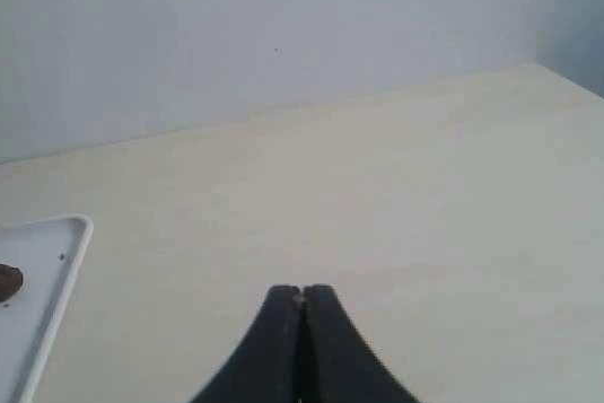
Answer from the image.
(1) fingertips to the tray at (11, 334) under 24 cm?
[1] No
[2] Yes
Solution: 1
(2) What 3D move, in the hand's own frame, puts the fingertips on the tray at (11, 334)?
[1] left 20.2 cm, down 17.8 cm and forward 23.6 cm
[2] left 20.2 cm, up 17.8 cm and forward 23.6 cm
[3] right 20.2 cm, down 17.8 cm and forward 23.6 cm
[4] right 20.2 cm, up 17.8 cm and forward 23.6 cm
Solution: 1
